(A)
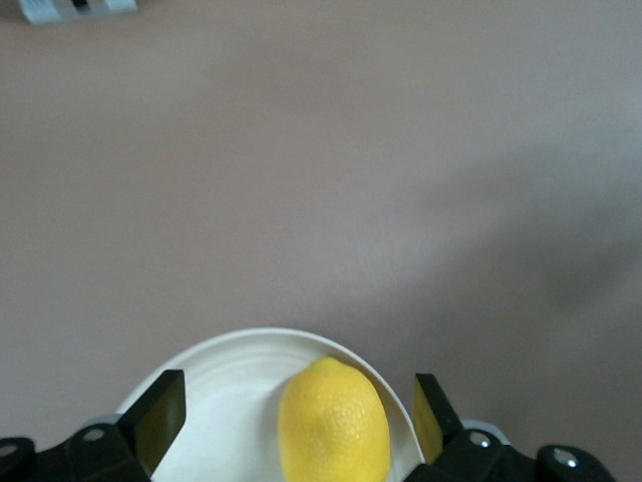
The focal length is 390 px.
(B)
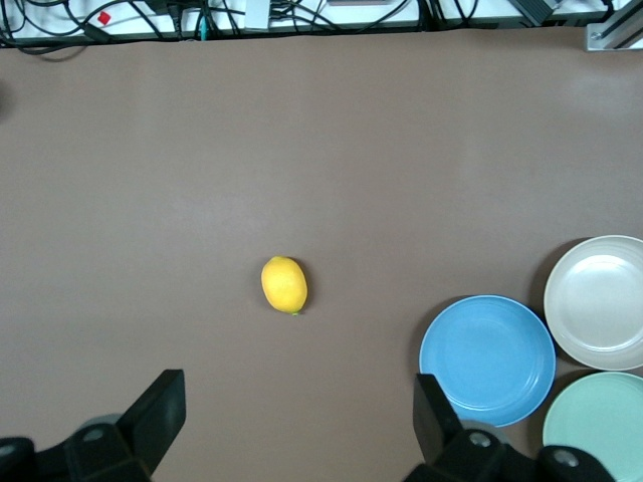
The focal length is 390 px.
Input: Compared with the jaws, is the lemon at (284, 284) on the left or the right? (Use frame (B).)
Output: left
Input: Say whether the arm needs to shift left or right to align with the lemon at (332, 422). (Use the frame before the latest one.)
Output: right
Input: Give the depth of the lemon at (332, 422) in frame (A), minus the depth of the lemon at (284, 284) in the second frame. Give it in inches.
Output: -13.9
